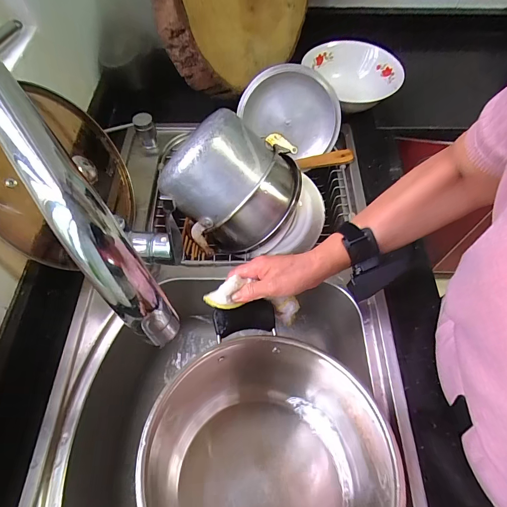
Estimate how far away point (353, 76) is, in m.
0.642
